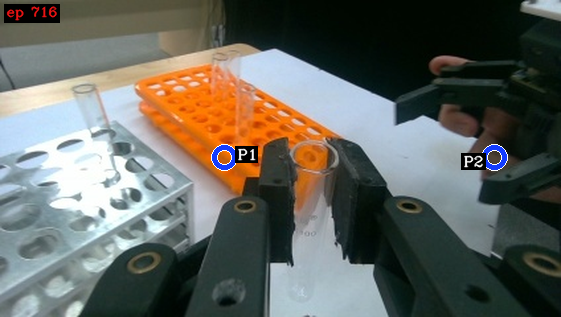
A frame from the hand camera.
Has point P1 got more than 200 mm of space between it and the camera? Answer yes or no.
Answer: Yes
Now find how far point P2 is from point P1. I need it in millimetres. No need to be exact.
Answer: 232 mm
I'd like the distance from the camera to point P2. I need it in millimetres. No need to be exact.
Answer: 232 mm
